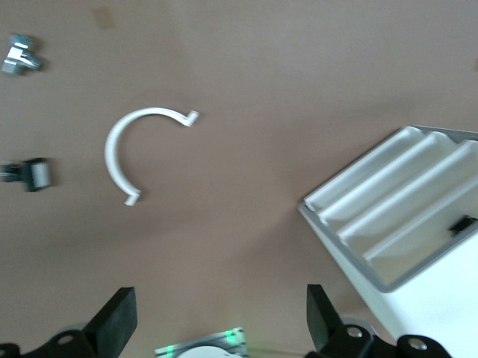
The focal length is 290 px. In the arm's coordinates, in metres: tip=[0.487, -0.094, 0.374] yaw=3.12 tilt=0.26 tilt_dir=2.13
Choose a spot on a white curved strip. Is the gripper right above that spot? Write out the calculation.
White curved strip: pixel (112, 160)
Spot straight below the gripper: (205, 155)
Error right in the image ≈ -0.154 m
Error up in the image ≈ 0.003 m
Image right, in the arm's axes = (cos(yaw), sin(yaw)) = (cos(3.12), sin(3.12)) = (-1.000, 0.022)
Image up, in the arm's axes = (-sin(yaw), cos(yaw)) = (-0.022, -1.000)
Move = error right × image right + error up × image up = -0.154 × (-1.000, 0.022) + 0.003 × (-0.022, -1.000) = (0.154, -0.006) m
New position = tip + move = (0.487, -0.094) + (0.154, -0.006) = (0.641, -0.100) m
Distance to move = √(0.154² + (-0.006)²) = 0.154 m
Lined up (within 0.02 m)? 0.154 ≥ 0.02, so no
